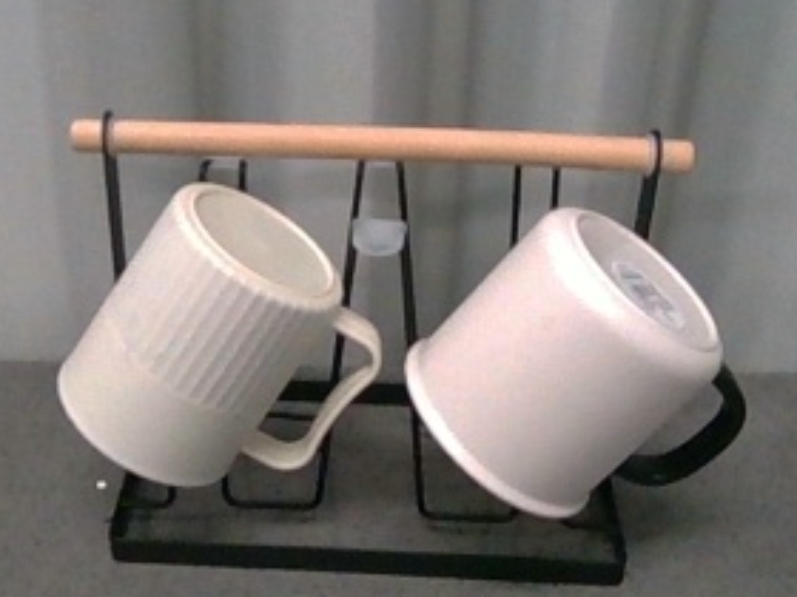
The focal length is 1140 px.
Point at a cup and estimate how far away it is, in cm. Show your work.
Location: (226, 305)
Opposite edges: (147, 476), (306, 237)
Apparent size = √((306 - 147)² + (476 - 237)²) = 287 px
Real size ≈ 11.3 cm
Distance = focal length × real size / apparent size = 1140 × 11.3 / 287 = 44.9 cm
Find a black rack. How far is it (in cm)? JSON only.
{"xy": [263, 518], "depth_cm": 51.9}
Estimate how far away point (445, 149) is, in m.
0.449
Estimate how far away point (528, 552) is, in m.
0.500
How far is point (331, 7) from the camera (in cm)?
53.8
